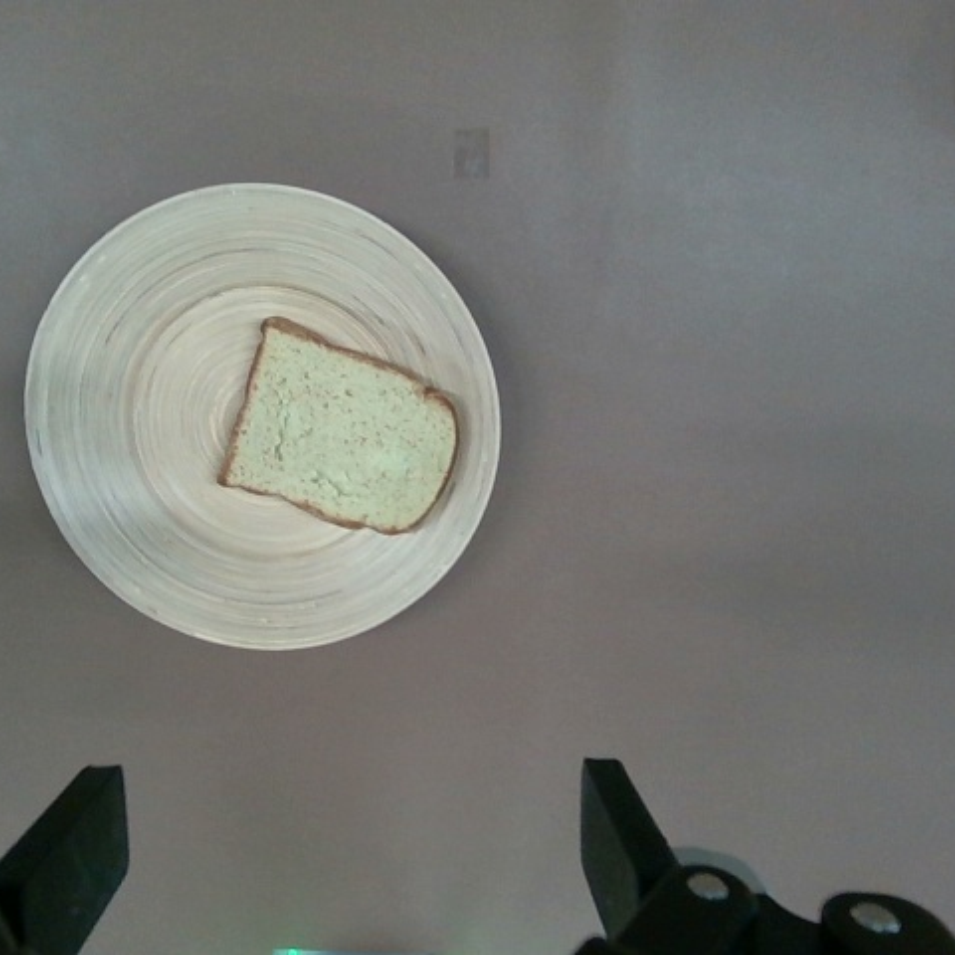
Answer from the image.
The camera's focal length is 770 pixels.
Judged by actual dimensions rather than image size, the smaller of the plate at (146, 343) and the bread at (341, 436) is the bread.
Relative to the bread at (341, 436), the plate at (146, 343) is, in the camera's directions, 5 inches left, 2 inches up and 0 inches back.
